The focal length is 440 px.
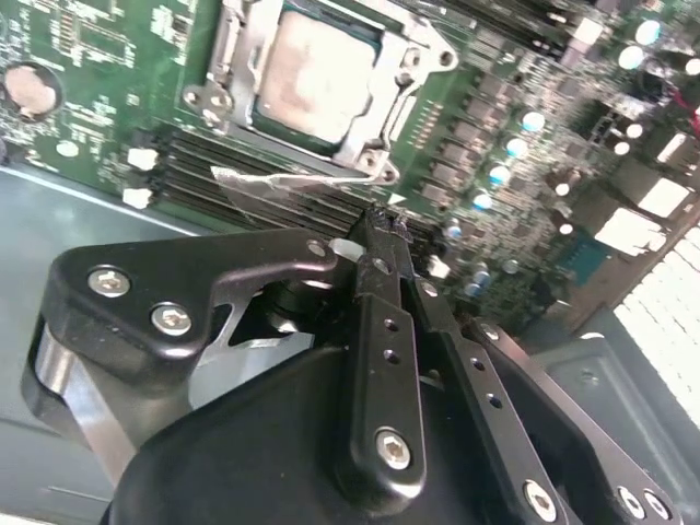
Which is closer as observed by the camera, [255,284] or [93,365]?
[93,365]

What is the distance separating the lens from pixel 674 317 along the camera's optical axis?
0.561 ft

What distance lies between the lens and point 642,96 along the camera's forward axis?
17.4 cm

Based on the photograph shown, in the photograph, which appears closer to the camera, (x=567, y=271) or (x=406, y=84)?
(x=406, y=84)

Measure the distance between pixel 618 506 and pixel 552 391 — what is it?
0.098ft

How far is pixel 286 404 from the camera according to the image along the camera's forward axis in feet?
0.230

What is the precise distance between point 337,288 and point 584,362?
136 mm

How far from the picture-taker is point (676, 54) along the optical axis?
6.77 inches

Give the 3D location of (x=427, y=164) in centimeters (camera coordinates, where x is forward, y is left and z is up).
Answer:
(20.3, -3.7, 4.5)

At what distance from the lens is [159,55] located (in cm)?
18.1

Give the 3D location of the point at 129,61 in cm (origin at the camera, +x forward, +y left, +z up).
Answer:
(18.2, 9.3, 8.4)

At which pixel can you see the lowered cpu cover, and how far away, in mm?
(382,108), 184 mm

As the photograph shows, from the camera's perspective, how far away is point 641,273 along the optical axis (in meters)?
0.191

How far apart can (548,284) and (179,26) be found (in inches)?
8.24

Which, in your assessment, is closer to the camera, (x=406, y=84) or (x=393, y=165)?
(x=406, y=84)

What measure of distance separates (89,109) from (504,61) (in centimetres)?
18.3

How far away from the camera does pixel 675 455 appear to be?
0.149m

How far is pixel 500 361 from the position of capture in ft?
0.349
